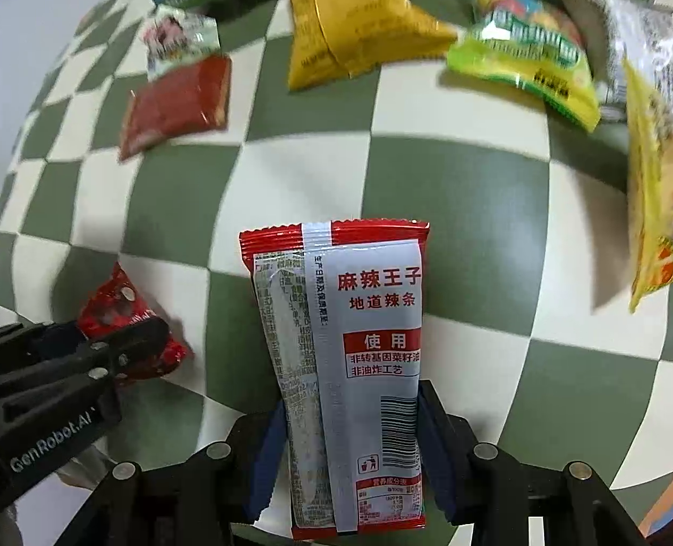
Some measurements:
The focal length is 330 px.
Looking at the surface at (284, 199) and the surface at (534, 291), the one further back is the surface at (284, 199).
Along the camera's viewing axis, the red-and-grey strip packet at (348, 368) is 0.099 m out.
The camera is separated from the surface at (553, 114) by 0.118 m.
From the viewpoint of this photo, the surface at (605, 177) is 0.110 m away.
